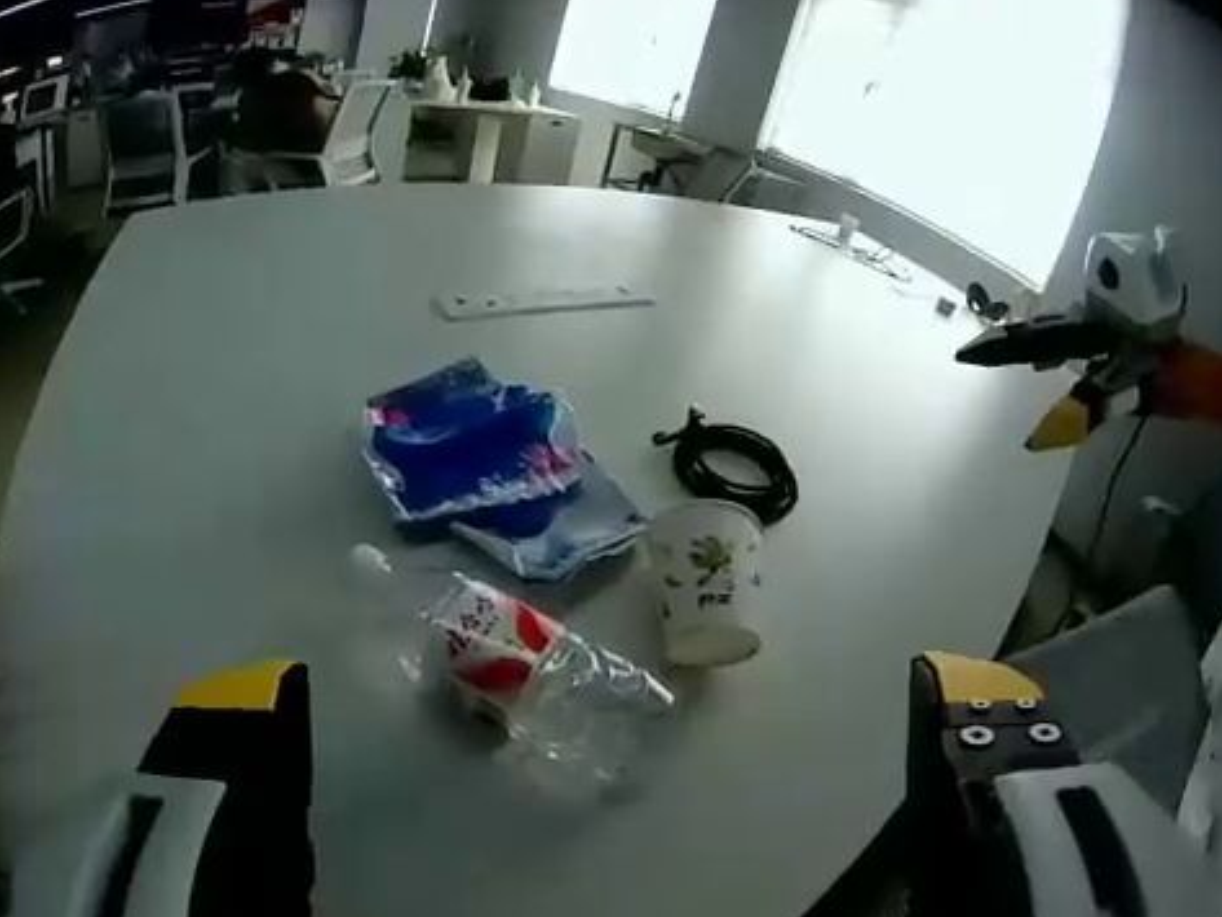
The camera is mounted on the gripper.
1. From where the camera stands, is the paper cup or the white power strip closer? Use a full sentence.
Depth-wise, of the paper cup and the white power strip, the nearer is the paper cup.
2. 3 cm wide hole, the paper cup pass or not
no
